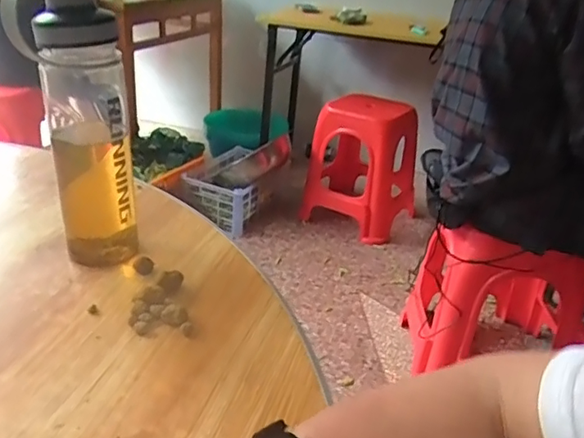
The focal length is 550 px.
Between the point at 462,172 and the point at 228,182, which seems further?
the point at 228,182

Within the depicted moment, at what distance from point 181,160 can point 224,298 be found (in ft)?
5.377

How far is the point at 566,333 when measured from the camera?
135.1 centimetres

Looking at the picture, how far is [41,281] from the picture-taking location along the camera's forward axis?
0.506 m

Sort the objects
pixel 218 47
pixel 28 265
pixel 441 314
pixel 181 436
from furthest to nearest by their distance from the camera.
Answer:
pixel 218 47 > pixel 441 314 > pixel 28 265 > pixel 181 436

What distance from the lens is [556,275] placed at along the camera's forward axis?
3.999 ft

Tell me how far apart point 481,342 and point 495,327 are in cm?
9.1

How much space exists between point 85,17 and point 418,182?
1.871 metres

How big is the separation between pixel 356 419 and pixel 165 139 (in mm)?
1911

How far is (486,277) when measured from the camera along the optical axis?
1.251 meters

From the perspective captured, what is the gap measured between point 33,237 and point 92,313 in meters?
0.149

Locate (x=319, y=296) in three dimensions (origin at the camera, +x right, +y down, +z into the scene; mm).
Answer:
(83, 239, 1698)

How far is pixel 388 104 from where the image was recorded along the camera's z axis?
2022 millimetres

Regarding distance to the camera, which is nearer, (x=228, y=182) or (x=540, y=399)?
(x=540, y=399)

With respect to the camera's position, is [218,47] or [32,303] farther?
[218,47]

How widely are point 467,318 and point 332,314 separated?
1.350 feet

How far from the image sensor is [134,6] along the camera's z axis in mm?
2139

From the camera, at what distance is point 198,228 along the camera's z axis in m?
0.613

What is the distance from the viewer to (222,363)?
1.443 feet

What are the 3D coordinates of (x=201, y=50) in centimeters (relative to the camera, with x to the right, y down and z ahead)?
(-40.2, -75.4, 246.7)

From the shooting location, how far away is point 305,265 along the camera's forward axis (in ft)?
5.998

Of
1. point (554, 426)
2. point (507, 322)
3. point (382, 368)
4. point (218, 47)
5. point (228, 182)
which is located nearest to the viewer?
point (554, 426)

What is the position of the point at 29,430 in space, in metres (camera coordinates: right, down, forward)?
(-0.173, 0.140, 0.367)
